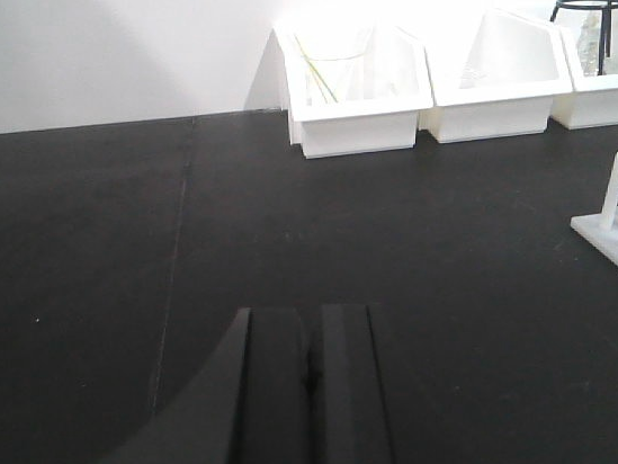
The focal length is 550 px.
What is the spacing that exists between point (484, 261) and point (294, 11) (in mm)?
482

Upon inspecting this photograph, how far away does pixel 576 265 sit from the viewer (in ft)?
1.407

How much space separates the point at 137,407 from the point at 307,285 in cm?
15.1

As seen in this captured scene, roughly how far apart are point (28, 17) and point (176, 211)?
389 mm

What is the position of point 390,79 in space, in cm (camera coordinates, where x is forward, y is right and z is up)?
(71.2, 10.5, 19.8)

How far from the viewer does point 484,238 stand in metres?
0.469

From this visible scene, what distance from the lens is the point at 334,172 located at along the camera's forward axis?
23.69 inches

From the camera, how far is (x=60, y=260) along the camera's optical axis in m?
0.481

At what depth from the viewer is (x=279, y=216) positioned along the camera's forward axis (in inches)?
20.64

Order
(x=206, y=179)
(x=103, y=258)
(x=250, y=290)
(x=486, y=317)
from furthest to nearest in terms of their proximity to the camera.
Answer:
1. (x=206, y=179)
2. (x=103, y=258)
3. (x=250, y=290)
4. (x=486, y=317)

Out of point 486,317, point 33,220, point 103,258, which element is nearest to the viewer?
point 486,317

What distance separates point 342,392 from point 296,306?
321 millimetres

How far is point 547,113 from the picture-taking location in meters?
0.646

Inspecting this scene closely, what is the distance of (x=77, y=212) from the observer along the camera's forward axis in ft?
1.838

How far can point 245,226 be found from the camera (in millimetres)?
511

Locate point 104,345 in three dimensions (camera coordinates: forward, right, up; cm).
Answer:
(38.2, -14.0, -7.7)

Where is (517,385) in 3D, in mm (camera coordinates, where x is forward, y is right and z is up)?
(329, 121, -89)

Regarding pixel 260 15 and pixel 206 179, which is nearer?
pixel 206 179

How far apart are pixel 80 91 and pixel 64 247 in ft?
1.181

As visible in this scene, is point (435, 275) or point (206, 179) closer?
point (435, 275)

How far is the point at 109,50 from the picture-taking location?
751 mm

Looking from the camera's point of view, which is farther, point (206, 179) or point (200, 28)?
point (200, 28)

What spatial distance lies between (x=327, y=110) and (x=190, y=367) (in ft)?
1.094
